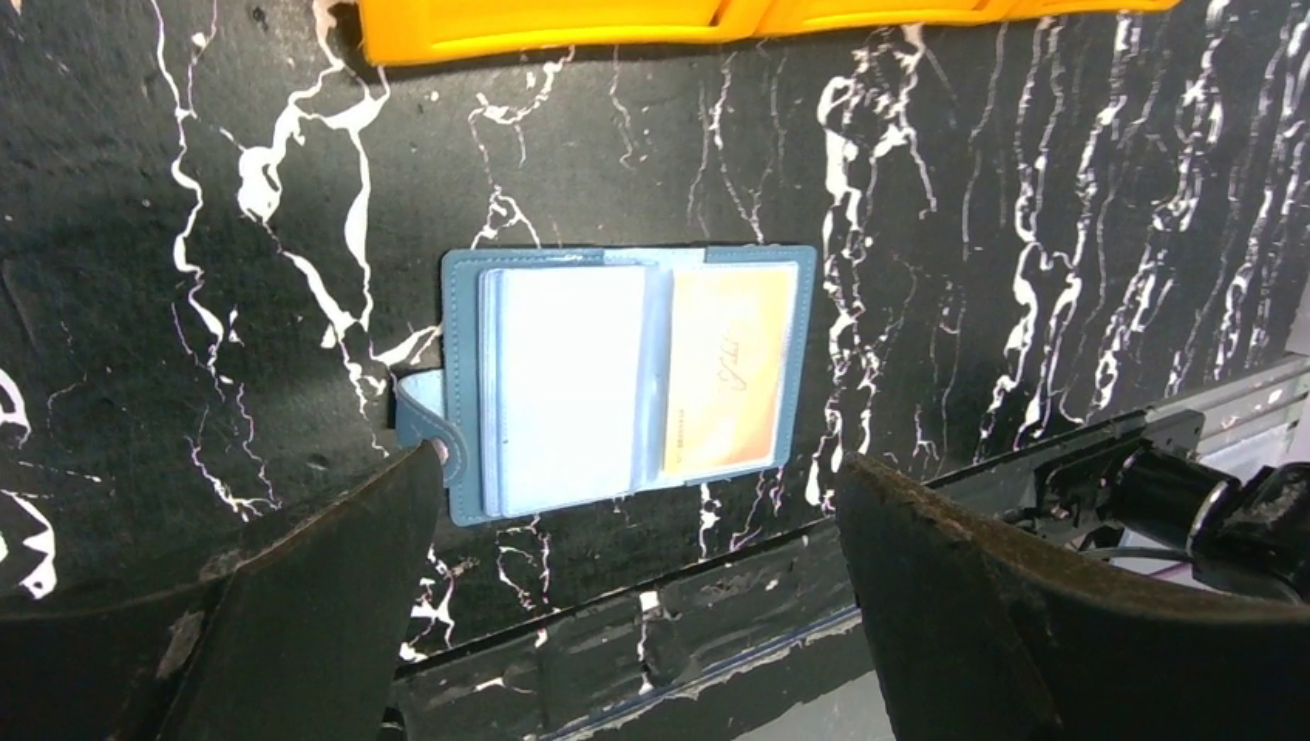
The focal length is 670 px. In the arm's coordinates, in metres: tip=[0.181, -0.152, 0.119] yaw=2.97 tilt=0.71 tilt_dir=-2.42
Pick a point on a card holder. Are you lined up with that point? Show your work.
Card holder: pixel (558, 388)
Going straight down, the gripper lands at: (499, 342)
Error right in the image ≈ 0.021 m
Error up in the image ≈ -0.021 m
Image right, in the arm's axes = (cos(yaw), sin(yaw)) = (cos(2.97), sin(2.97)) = (-0.985, 0.171)
Image up, in the arm's axes = (-sin(yaw), cos(yaw)) = (-0.171, -0.985)
Move = error right × image right + error up × image up = 0.021 × (-0.985, 0.171) + (-0.021) × (-0.171, -0.985) = (-0.017, 0.024) m
New position = tip + move = (0.181, -0.152) + (-0.017, 0.024) = (0.164, -0.128) m
Length of the move = √((-0.017)² + 0.024²) = 0.029 m
Lined up (within 0.02 m)? 0.029 ≥ 0.02, so no
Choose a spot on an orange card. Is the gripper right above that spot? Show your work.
Orange card: pixel (733, 388)
Going straight down, the gripper lands at: (499, 342)
Error right in the image ≈ 0.099 m
Error up in the image ≈ -0.035 m
Image right, in the arm's axes = (cos(yaw), sin(yaw)) = (cos(2.97), sin(2.97)) = (-0.985, 0.171)
Image up, in the arm's axes = (-sin(yaw), cos(yaw)) = (-0.171, -0.985)
Move = error right × image right + error up × image up = 0.099 × (-0.985, 0.171) + (-0.035) × (-0.171, -0.985) = (-0.092, 0.051) m
New position = tip + move = (0.181, -0.152) + (-0.092, 0.051) = (0.089, -0.101) m
Length of the move = √((-0.092)² + 0.051²) = 0.105 m
Lined up (within 0.02 m)? 0.105 ≥ 0.02, so no
